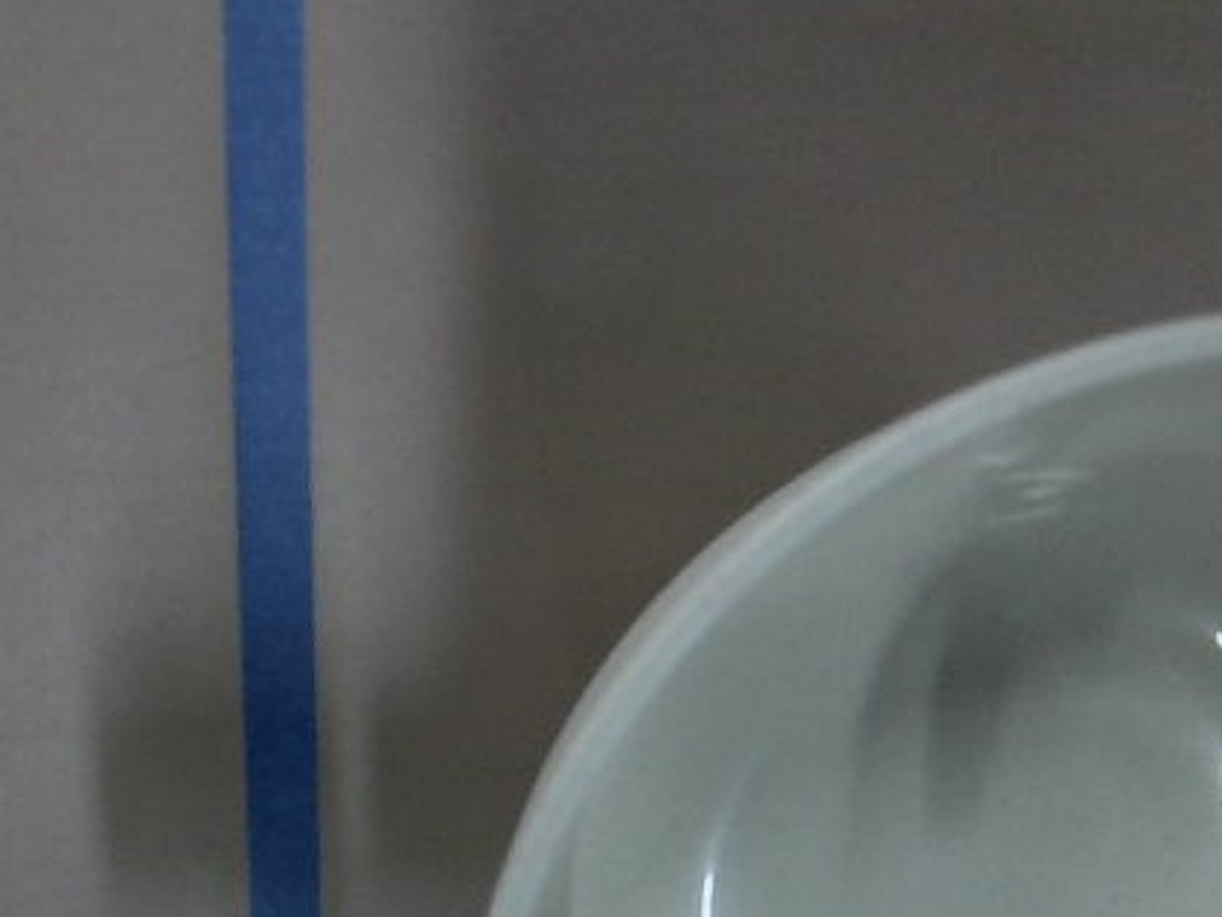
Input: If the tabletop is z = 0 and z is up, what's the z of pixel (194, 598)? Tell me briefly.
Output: Its height is 0.0 inches.
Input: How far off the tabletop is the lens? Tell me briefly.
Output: It's 7.2 inches up.
